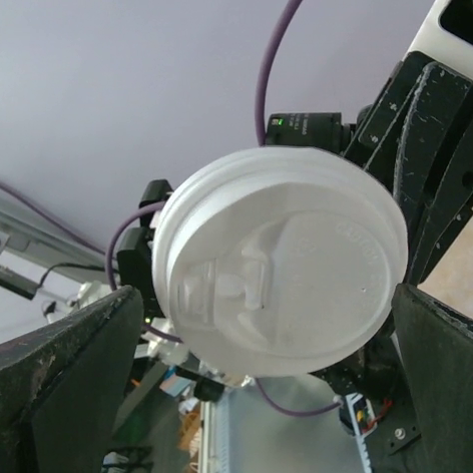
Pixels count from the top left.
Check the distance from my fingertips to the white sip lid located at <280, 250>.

0.026 m

